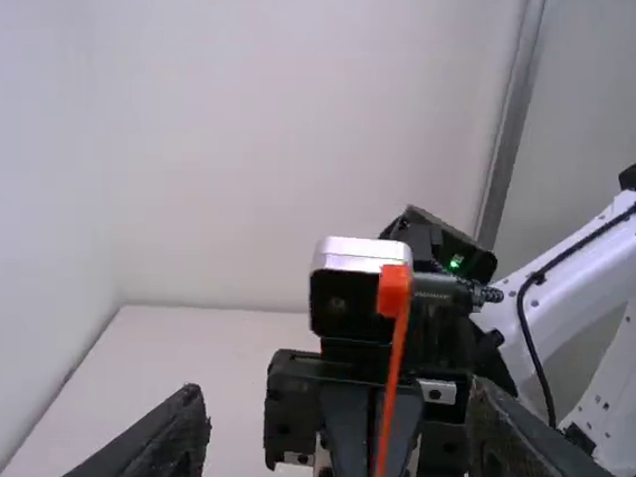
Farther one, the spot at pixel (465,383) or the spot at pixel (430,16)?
The spot at pixel (430,16)
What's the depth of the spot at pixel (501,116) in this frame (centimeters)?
About 83.9 cm
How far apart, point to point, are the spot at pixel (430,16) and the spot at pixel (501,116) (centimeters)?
About 23.2 cm
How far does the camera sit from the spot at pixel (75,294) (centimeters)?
About 81.6 cm
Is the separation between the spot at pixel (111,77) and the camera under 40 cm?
No
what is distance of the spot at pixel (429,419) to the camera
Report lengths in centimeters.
About 20.7 cm
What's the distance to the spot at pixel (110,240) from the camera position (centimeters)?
About 95.6 cm
